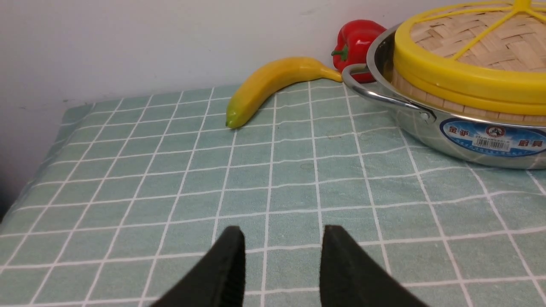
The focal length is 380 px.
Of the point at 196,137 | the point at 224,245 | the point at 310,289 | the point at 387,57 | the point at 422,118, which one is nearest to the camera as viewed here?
the point at 224,245

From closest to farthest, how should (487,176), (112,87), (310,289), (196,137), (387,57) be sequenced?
(310,289)
(487,176)
(387,57)
(196,137)
(112,87)

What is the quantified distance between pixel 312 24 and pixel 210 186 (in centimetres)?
27.5

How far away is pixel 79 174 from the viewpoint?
43.9cm

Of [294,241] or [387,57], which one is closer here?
[294,241]

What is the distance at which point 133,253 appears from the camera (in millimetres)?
331

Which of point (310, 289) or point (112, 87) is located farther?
point (112, 87)

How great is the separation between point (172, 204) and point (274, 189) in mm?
100

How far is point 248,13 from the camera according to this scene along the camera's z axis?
0.514 m

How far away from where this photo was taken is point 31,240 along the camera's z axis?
36.1cm

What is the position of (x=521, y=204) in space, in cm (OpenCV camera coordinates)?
(20.0, 3.7, 31.4)

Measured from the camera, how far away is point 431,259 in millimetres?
287

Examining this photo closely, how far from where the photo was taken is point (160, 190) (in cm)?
39.5

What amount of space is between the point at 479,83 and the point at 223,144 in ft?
0.878

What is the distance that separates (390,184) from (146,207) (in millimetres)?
234

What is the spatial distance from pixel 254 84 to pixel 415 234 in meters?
0.277

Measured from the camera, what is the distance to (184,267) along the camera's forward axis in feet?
1.020

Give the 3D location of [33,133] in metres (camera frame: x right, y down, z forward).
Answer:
(-0.397, -0.041, 0.639)

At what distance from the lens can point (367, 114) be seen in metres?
0.452

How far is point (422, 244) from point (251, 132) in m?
0.235

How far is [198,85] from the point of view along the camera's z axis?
22.87 inches

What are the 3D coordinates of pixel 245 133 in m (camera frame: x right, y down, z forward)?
(-0.034, -0.030, 0.458)

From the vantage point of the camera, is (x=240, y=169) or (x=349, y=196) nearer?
(x=349, y=196)
